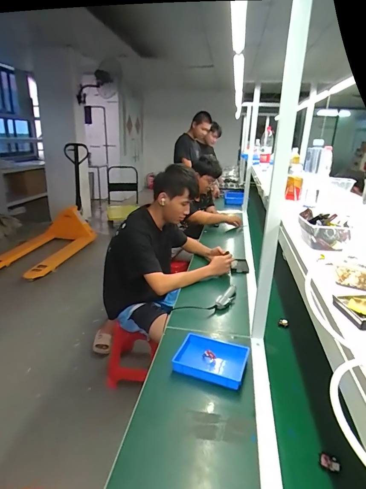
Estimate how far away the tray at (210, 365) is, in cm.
91.1
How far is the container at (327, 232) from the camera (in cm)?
70.9
